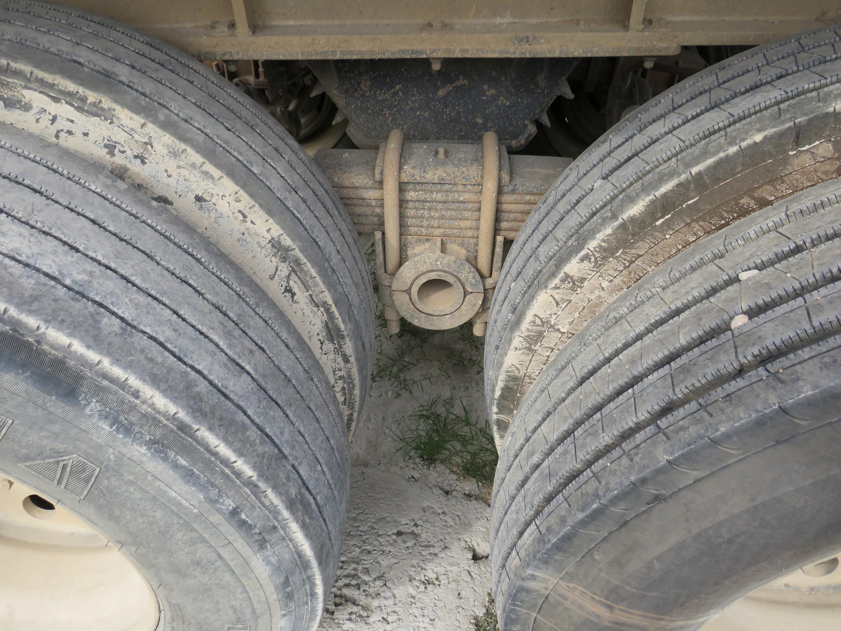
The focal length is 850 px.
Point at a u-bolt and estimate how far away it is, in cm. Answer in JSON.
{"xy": [489, 202], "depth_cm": 152.3}
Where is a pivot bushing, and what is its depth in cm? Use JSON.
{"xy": [437, 291], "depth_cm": 167.8}
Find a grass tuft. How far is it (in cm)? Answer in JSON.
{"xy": [450, 439], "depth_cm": 184.4}
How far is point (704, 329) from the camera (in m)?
1.055
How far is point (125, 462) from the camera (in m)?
1.074
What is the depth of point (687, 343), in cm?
106.9
